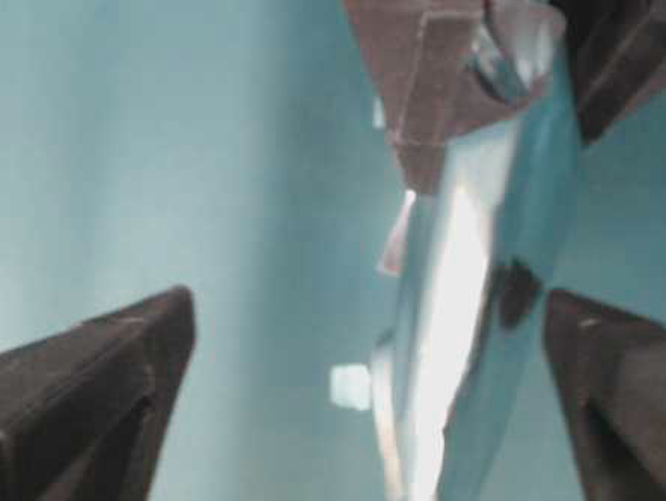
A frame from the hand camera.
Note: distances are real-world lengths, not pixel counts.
Measured point to point, pixel 504,159 and pixel 143,145 are 13.3 cm apart.
Measured from the camera, the closer of pixel 91,364 and pixel 504,159 is pixel 91,364.
The z-distance from the camera to pixel 143,145 is 27.1 cm.
